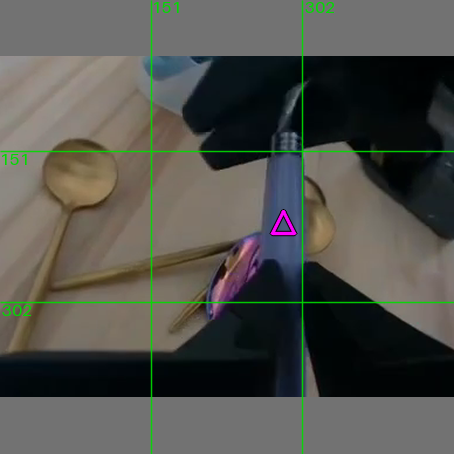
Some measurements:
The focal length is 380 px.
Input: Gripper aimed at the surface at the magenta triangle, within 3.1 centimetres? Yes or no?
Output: Yes
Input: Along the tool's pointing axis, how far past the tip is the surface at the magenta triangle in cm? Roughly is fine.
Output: Approx. 1 centimetre
